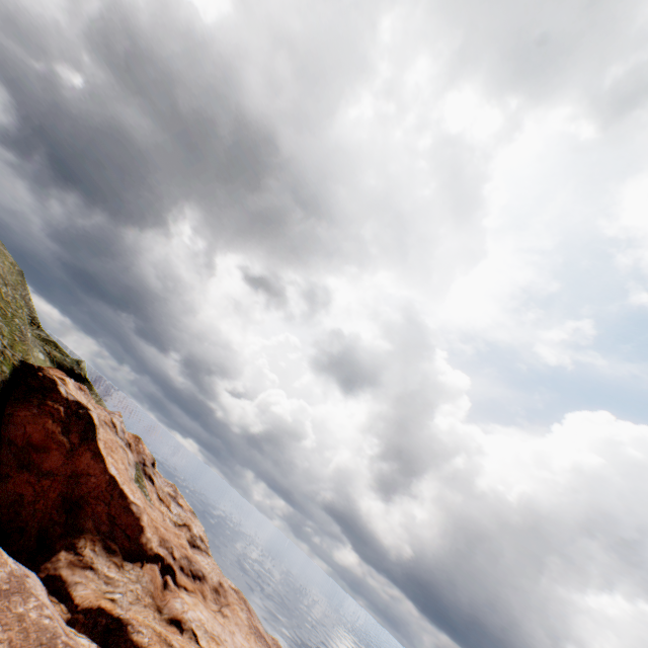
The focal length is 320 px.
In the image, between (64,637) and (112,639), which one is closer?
(64,637)

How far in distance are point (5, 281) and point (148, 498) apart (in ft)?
158

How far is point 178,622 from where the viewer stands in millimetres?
31453

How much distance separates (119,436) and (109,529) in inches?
625

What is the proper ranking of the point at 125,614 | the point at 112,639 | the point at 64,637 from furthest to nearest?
the point at 125,614
the point at 112,639
the point at 64,637

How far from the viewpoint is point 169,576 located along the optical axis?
34.8m

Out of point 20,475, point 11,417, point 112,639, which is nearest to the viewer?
point 112,639

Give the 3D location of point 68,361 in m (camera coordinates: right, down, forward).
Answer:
(-42.93, 6.38, 54.41)

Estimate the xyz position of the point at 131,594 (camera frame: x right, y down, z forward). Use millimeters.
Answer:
(-17645, 24778, 29641)

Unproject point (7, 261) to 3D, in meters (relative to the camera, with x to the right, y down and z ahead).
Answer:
(-62.87, -12.37, 64.38)

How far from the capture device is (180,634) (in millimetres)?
30609

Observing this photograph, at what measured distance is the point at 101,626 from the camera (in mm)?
25109

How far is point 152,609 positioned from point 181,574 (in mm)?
5718

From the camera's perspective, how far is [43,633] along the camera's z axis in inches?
671

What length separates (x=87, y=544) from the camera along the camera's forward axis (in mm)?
29688

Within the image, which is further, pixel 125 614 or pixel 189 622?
pixel 189 622

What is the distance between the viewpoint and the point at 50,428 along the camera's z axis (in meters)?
32.8

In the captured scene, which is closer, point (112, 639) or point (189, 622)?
point (112, 639)

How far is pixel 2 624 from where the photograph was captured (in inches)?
637

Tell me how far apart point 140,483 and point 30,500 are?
1862 centimetres

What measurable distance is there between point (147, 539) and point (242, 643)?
16188 millimetres

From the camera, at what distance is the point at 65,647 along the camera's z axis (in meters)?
17.1

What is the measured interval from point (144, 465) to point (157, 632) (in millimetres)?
26171
